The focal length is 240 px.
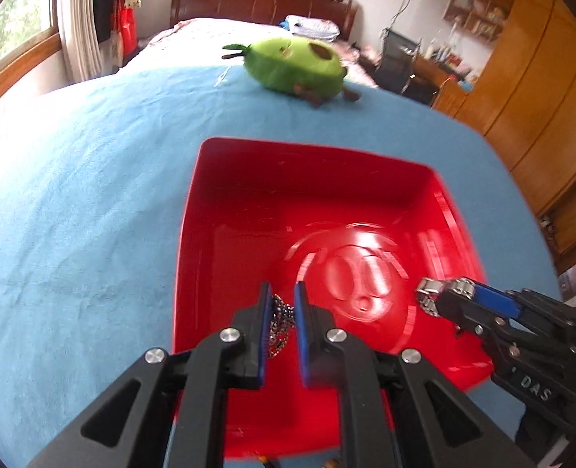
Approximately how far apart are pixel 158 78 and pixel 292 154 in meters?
0.387

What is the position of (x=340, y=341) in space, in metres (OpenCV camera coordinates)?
(0.018, 0.036, 0.076)

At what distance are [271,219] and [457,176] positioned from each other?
1.234 ft

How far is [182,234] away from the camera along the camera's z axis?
0.136m

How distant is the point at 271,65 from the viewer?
1.055ft

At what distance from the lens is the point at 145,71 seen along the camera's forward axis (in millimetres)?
380

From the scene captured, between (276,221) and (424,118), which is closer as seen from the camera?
(276,221)

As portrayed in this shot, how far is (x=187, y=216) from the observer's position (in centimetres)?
14.7

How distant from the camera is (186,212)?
14.7 centimetres

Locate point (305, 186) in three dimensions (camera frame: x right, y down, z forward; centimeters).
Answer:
(1.8, -4.9, 24.6)

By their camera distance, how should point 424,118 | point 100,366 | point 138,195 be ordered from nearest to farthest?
point 100,366, point 138,195, point 424,118

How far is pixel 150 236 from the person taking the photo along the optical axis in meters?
0.200

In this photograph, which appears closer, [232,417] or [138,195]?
[232,417]

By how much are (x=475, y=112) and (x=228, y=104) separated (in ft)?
6.746

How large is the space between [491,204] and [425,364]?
484 mm

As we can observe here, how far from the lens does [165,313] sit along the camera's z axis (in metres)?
0.170

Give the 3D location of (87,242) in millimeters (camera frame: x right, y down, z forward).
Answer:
(-198, 9, 180)

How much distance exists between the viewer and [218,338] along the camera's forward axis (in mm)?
78

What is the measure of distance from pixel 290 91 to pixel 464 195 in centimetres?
35.3

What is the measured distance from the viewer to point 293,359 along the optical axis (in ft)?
0.569

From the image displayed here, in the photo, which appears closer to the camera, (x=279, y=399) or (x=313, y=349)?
(x=313, y=349)

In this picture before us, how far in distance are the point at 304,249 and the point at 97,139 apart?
1.077ft

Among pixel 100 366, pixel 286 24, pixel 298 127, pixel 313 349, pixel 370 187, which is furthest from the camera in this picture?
pixel 286 24
